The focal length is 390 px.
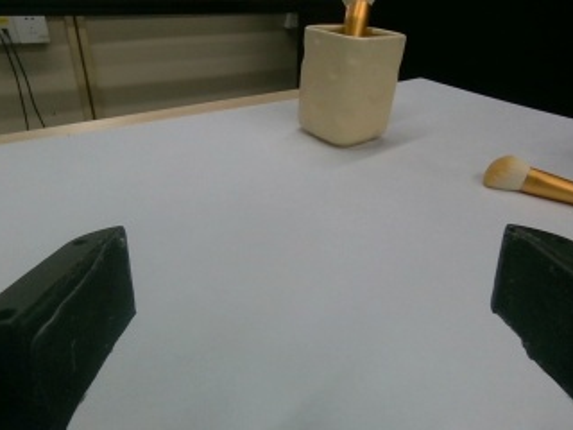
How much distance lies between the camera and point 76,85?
134.5 cm

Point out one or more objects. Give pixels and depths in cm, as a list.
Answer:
- cup (350, 83): 37.2 cm
- loose brush (563, 190): 33.7 cm

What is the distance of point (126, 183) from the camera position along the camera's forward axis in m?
0.319

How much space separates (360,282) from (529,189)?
0.210m

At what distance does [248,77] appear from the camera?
5.883 feet

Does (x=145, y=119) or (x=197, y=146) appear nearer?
(x=197, y=146)

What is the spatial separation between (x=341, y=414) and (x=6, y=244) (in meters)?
0.228

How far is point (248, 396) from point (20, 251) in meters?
0.175

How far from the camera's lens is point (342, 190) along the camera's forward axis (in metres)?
0.335

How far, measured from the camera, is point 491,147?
44.3cm

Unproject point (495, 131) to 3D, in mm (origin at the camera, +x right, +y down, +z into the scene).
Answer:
(260, -104, 491)

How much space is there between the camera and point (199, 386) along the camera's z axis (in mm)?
173

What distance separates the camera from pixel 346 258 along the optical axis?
10.11 inches

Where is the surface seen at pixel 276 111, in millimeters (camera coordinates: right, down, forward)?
(-13, -132, 498)

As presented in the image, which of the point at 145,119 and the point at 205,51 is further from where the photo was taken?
the point at 205,51

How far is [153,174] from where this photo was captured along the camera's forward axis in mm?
335

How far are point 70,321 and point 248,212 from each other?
0.756 ft

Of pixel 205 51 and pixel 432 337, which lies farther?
pixel 205 51
